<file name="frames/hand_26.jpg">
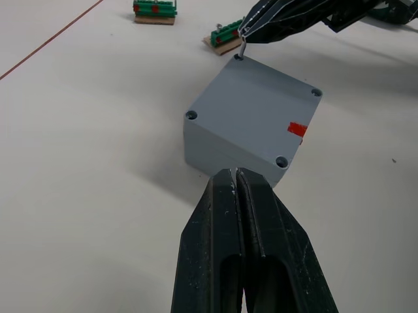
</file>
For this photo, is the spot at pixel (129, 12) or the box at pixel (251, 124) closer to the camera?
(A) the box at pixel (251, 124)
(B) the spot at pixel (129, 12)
(A)
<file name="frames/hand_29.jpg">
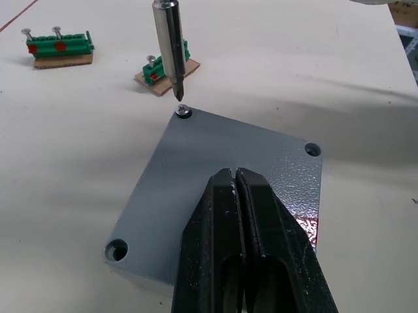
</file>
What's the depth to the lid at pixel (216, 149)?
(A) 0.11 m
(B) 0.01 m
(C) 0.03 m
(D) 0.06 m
(A)
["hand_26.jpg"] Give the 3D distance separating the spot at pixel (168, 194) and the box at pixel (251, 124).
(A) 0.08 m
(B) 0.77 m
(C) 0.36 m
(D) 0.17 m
(A)
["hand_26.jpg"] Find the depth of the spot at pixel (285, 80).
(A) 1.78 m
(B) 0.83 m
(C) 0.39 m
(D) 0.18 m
(D)
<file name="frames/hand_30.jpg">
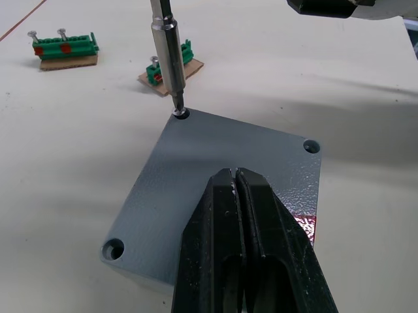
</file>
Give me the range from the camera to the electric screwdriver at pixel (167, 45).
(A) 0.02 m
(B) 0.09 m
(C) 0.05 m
(B)
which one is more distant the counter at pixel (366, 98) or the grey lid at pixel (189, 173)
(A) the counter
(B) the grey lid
(A)
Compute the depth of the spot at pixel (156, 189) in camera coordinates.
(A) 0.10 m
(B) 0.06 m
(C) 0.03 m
(A)
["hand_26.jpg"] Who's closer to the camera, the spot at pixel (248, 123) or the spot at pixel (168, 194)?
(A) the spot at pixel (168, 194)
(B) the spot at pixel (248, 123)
(B)
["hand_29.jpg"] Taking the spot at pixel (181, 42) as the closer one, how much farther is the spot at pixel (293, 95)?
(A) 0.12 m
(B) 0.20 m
(A)
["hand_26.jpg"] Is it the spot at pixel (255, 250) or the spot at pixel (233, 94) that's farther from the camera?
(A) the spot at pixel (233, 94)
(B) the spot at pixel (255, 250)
(A)
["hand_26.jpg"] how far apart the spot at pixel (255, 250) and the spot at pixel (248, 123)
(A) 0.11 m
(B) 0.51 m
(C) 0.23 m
(A)
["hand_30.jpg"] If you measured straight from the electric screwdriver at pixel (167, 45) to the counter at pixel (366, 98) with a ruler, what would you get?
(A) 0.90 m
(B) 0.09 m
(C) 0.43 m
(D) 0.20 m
(D)
